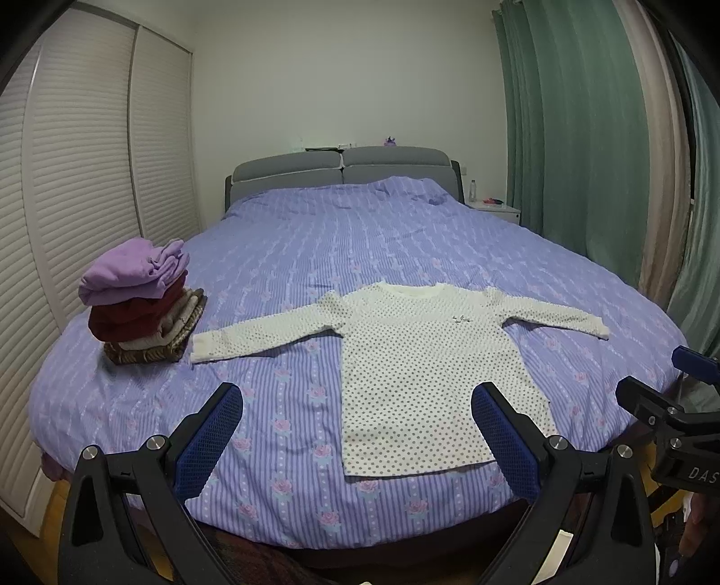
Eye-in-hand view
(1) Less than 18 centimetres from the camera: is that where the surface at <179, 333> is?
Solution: no
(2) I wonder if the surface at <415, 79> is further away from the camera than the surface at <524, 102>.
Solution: yes
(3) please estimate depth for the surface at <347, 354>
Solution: roughly 38.9 centimetres
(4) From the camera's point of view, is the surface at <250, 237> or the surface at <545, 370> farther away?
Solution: the surface at <250, 237>
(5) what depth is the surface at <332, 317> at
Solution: roughly 46.6 centimetres
